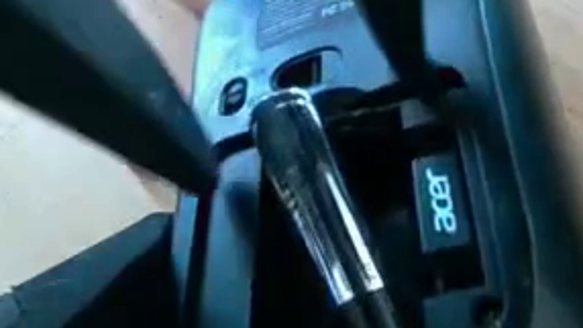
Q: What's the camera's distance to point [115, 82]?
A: Roughly 77 mm from the viewpoint.
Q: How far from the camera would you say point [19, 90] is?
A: Its depth is about 74 mm.
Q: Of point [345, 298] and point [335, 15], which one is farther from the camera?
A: The farther one is point [335, 15].
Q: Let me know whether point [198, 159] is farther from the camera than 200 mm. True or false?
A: False
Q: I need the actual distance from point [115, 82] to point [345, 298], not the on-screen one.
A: Estimated: 37 mm.
